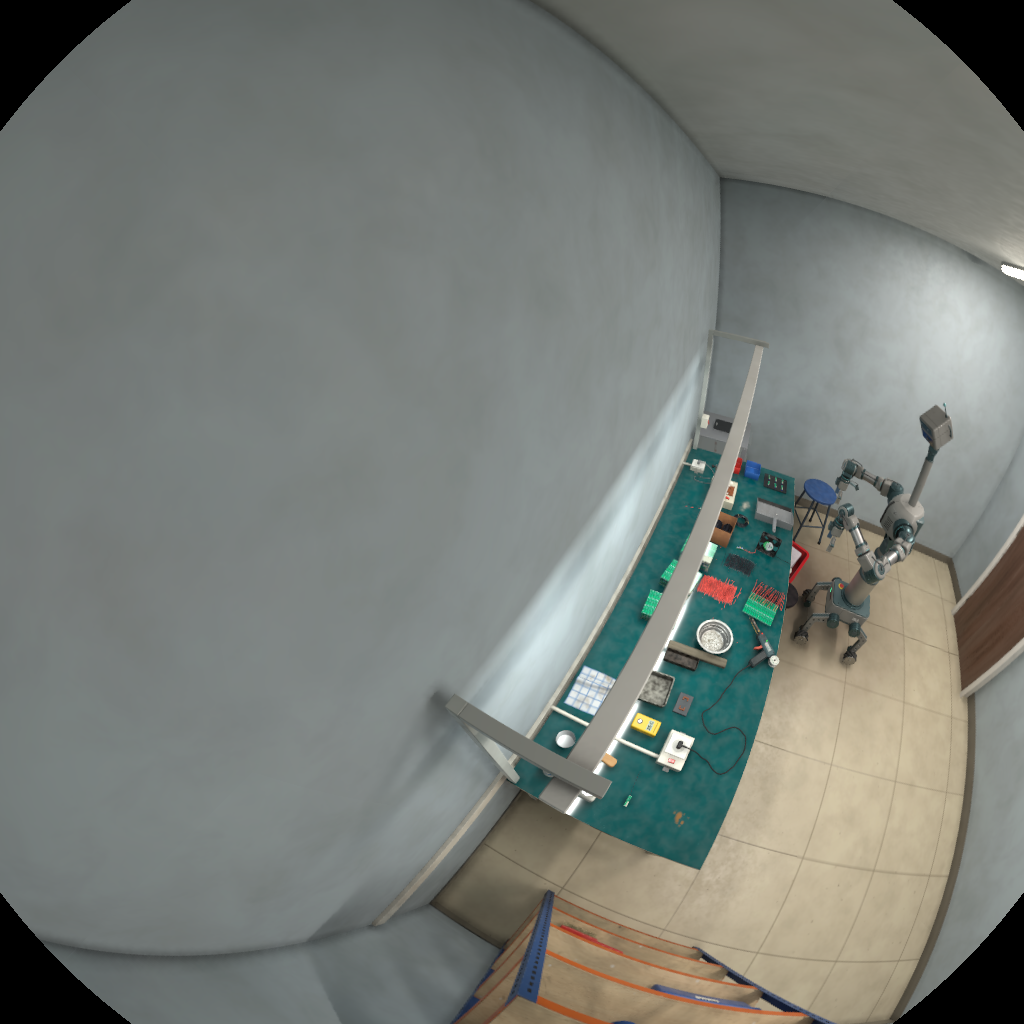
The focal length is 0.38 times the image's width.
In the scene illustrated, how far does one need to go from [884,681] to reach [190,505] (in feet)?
11.13

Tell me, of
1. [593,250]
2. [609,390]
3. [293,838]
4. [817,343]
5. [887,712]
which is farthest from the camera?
[817,343]

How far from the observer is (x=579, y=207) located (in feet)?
1.72

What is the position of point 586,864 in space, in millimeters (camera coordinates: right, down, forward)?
(375, 1775, 1334)

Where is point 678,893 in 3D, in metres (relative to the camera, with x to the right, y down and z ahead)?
(0.833, 1.909, 1.106)

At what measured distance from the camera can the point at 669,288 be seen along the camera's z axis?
1.12 meters

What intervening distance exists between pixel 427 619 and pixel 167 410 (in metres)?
0.44

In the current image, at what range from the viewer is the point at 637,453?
4.214 feet

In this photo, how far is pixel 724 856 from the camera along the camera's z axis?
1.20m

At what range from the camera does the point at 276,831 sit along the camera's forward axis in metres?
0.35

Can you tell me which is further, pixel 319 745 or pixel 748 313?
pixel 748 313

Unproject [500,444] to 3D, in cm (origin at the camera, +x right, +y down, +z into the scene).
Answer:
(-1.7, -10.0, 56.3)

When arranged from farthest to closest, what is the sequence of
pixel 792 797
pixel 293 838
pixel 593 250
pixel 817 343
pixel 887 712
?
pixel 817 343
pixel 887 712
pixel 792 797
pixel 593 250
pixel 293 838

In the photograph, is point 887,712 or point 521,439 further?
point 887,712

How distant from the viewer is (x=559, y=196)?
468 mm

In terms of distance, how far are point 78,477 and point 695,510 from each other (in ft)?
7.74

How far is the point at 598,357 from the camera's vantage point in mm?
768

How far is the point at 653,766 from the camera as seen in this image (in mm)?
1123

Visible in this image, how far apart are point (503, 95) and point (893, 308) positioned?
10.354 ft

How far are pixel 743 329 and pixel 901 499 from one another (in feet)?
5.89

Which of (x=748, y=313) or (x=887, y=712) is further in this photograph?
(x=748, y=313)

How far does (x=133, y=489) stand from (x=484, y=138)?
516mm

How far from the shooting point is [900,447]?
2.00 m
